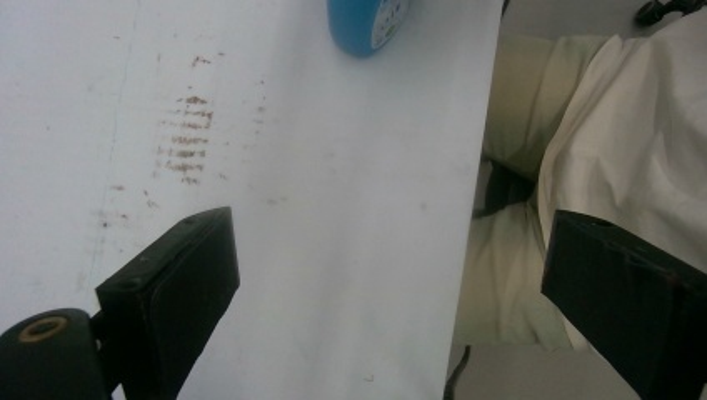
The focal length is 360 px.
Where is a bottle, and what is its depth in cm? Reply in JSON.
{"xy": [367, 20], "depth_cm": 23.9}
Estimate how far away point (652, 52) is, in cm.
36.6
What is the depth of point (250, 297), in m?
0.292
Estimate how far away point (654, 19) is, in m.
0.961
